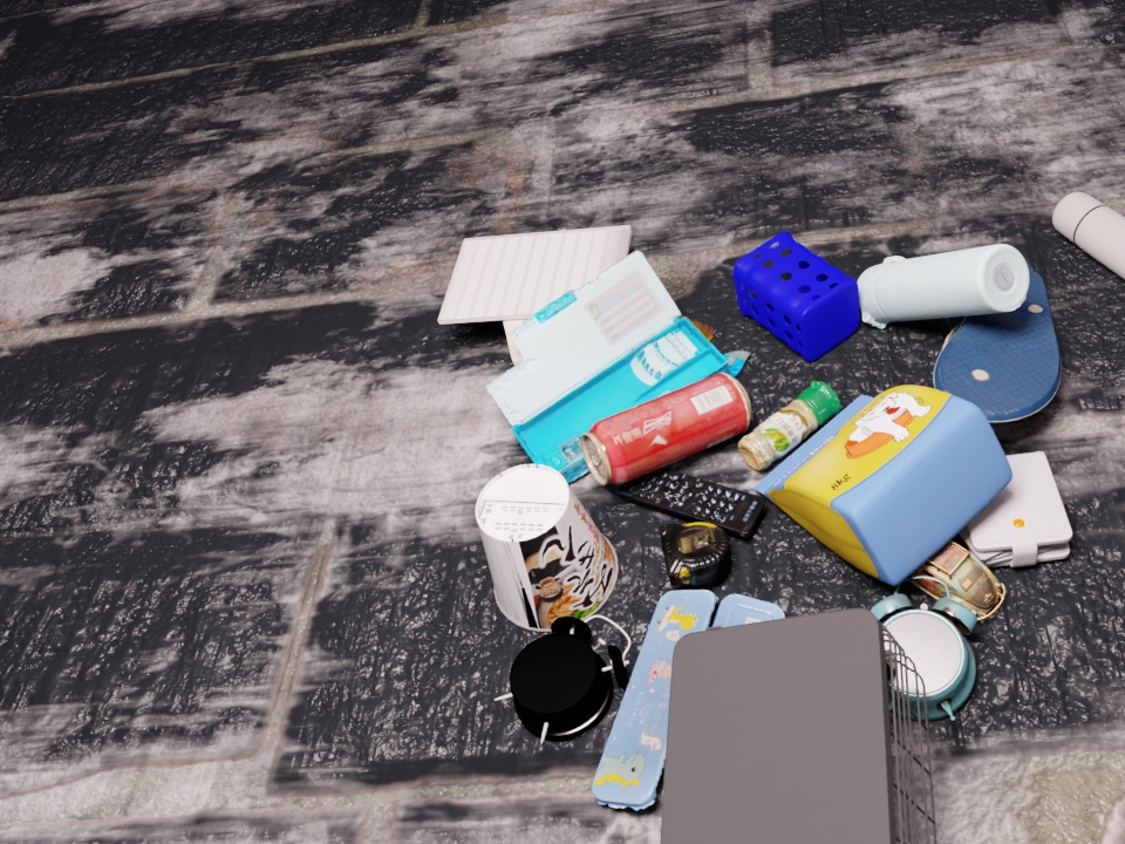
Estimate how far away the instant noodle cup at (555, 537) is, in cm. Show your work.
Opposite edges: (523, 463), (577, 617)
Actual span across the view ≈ 15.1 cm
Apparent span = √((577 - 523)² + (617 - 463)²) = 163 px
Focal length ≈ 1080 px
Depth = focal length × actual span / apparent span = 1080 × 15.1 / 163 = 100.0 cm
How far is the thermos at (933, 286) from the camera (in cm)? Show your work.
Opposite edges: (858, 295), (1029, 275)
Actual span across the view ≈ 17.6 cm
Apparent span = √((1029 - 858)² + (295 - 275)²) = 172 px
Depth = focal length × actual span / apparent span = 1080 × 17.6 / 172 = 110.5 cm
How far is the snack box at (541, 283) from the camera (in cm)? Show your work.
Opposite edges: (485, 248), (629, 248)
Actual span across the view ≈ 16.9 cm
Apparent span = 629 - 485 = 144 px
Depth = focal length × actual span / apparent span = 1080 × 16.9 / 144 = 126.8 cm
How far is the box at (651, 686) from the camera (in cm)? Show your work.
Opposite edges: (742, 595), (598, 804)
Actual span across the view ≈ 21.6 cm
Apparent span = √((742 - 598)² + (804 - 595)²) = 254 px
Depth = focal length × actual span / apparent span = 1080 × 21.6 / 254 = 91.8 cm
